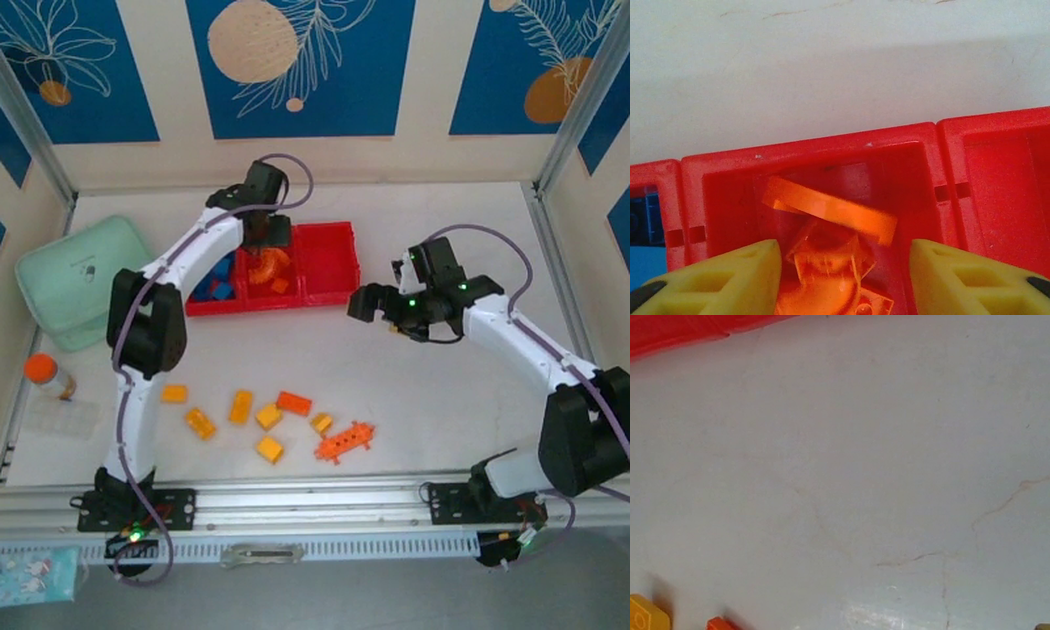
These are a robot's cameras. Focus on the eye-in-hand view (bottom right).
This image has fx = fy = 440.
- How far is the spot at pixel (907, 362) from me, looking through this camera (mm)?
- about 207 mm
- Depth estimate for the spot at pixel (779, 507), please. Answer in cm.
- about 25.8 cm
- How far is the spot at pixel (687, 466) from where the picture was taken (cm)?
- about 29.9 cm
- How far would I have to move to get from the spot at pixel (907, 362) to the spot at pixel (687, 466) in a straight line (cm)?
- about 17.3 cm
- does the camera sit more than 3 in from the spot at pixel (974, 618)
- yes
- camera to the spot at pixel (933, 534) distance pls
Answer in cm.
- about 20.8 cm
